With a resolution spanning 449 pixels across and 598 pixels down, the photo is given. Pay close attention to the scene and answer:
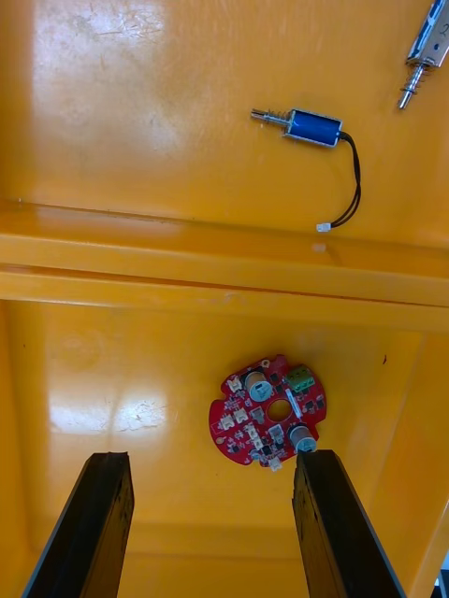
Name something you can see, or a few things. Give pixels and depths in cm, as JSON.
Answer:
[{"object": "yellow bins", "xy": [225, 263], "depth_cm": 18.1}]

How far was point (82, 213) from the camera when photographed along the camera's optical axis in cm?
23.0

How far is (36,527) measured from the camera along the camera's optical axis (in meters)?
0.318

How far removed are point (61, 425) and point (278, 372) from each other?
0.565ft

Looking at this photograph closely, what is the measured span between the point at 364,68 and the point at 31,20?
7.35 inches

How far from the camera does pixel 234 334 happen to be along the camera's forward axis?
0.262 m

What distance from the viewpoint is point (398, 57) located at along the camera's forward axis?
20.8 cm

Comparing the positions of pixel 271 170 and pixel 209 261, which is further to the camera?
pixel 271 170

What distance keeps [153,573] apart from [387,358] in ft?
0.912

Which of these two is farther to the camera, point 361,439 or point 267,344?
point 361,439

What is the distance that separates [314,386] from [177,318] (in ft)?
0.377

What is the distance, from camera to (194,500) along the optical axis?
31.3cm

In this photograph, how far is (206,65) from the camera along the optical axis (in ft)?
0.678

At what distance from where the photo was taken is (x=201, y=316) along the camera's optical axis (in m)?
0.256

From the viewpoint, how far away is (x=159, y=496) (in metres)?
0.311

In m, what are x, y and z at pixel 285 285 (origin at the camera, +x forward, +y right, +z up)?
(0.185, 0.035, 0.002)

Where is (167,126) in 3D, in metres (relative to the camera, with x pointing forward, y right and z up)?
(0.217, -0.028, 0.097)

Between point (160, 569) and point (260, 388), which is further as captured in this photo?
point (160, 569)
